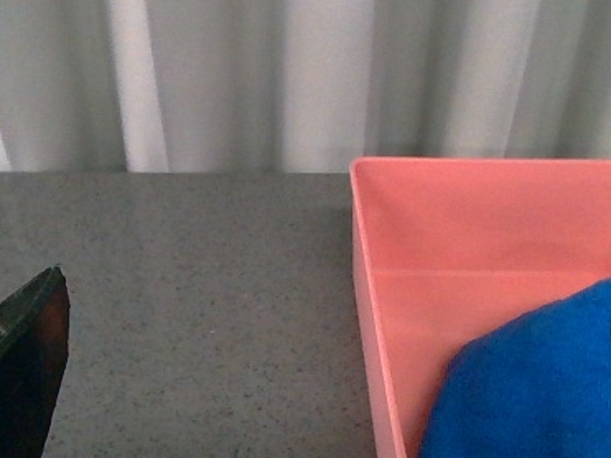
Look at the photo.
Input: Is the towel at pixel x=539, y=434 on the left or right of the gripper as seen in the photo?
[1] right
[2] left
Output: [1]
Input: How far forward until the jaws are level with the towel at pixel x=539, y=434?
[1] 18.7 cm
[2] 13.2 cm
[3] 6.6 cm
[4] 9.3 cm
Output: [2]
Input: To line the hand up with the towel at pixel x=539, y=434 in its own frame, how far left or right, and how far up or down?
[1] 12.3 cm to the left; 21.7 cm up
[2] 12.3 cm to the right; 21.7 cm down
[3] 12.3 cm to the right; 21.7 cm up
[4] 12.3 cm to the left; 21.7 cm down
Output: [2]
